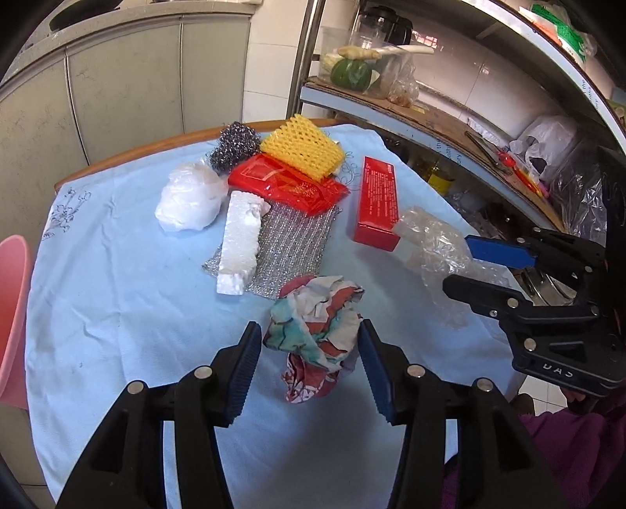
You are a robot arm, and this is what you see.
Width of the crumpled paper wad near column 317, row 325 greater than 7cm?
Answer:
no
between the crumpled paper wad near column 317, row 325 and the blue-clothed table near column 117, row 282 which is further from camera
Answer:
The blue-clothed table is further.
